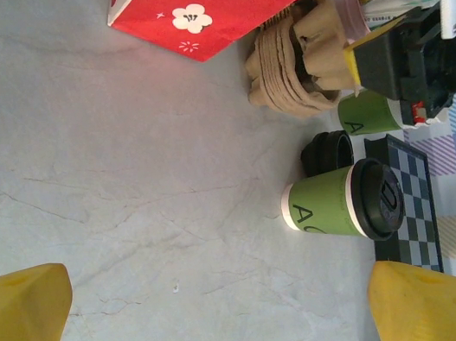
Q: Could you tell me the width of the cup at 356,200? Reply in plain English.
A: About 7.5 cm.
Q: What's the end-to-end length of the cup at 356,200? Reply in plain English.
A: It's 13.2 cm long.
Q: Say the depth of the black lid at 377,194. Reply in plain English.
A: Its depth is about 33.5 cm.
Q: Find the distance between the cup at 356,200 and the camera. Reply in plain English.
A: Roughly 33.9 cm.
